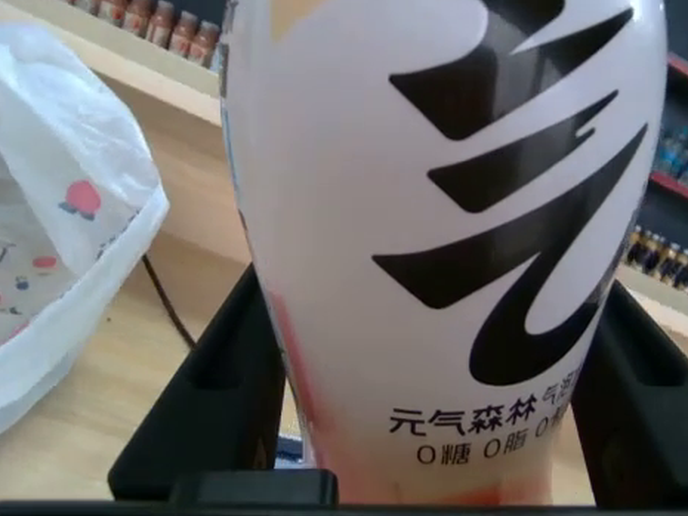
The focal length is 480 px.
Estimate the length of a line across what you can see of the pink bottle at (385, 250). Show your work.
Physical size ≈ 5.6 cm
Edges: (250, 250), (623, 250)
Size in the image = 623 − 250 = 373 px
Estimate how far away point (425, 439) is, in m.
0.08
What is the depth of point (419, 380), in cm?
7.1
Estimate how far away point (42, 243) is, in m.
0.40
